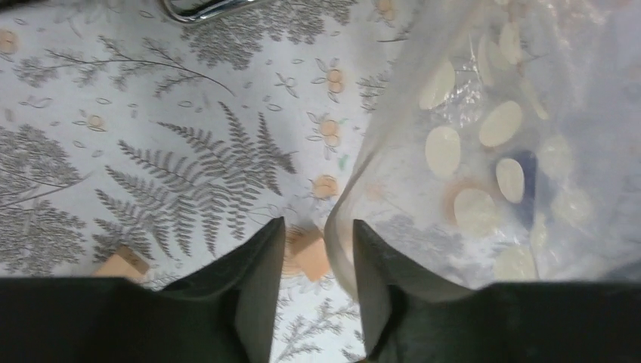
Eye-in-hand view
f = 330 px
Q1. depth from camera for the spot at (81, 204)
Report lengths in centimetres. Roughly is fine. Tell me briefly.
A1. It's about 22 cm away.

Q2. depth from camera for the spot at (524, 146)
Report lengths in centimetres. Roughly is fine. Tell me briefly.
A2. It's about 26 cm away.

Q3. depth from camera for the spot at (324, 93)
Report lengths in centimetres. Roughly is fine. Tell me briefly.
A3. It's about 23 cm away.

Q4. depth from camera for the spot at (221, 208)
Report lengths in centimetres. Roughly is fine. Tell me briefly.
A4. It's about 24 cm away.

Q5. depth from camera for the spot at (27, 181)
Report lengths in centimetres. Roughly is fine. Tell me briefly.
A5. It's about 21 cm away.

